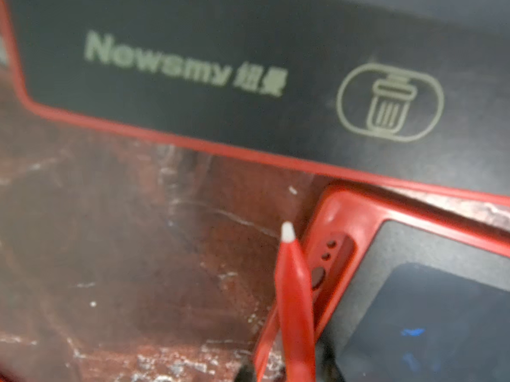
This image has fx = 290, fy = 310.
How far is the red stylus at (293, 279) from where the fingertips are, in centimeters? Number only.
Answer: 4.0
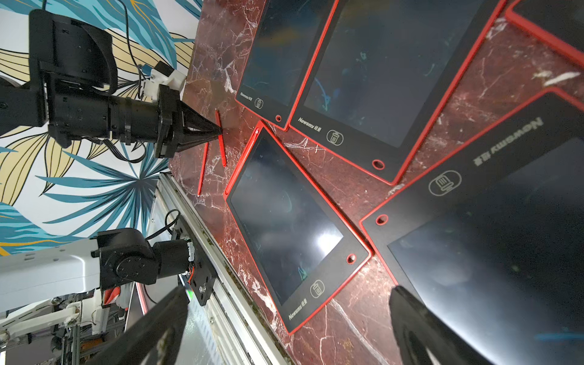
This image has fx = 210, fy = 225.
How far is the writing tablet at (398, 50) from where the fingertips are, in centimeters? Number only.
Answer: 20.0
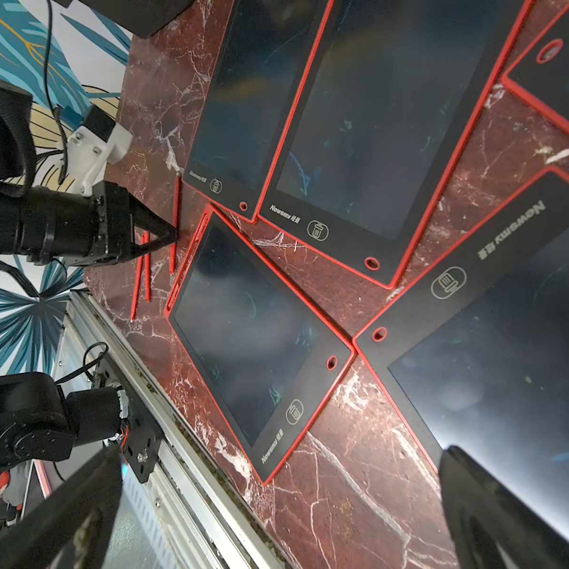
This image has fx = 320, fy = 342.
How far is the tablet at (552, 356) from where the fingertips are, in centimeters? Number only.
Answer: 14.7
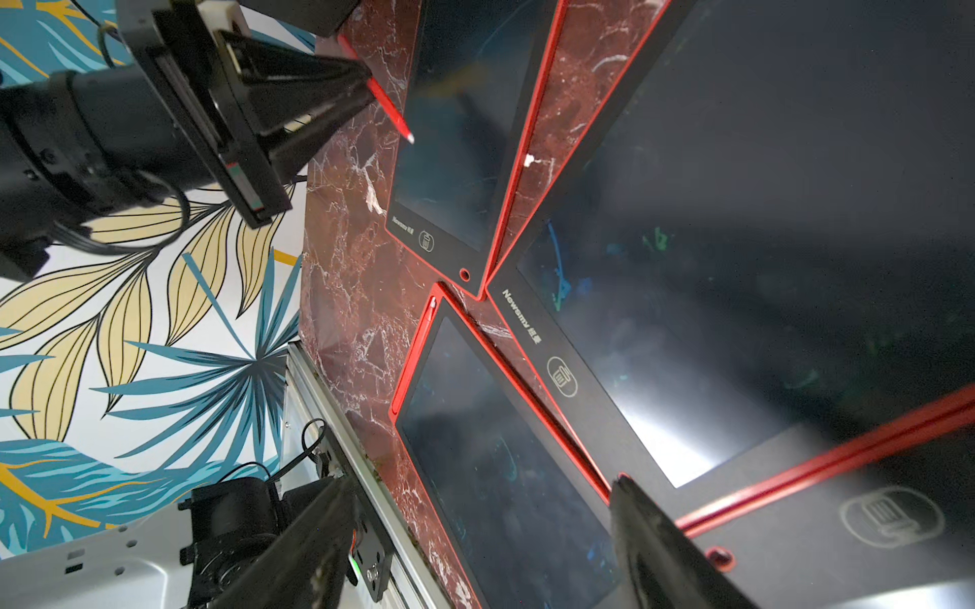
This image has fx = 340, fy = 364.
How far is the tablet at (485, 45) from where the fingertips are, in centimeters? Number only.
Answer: 22.6
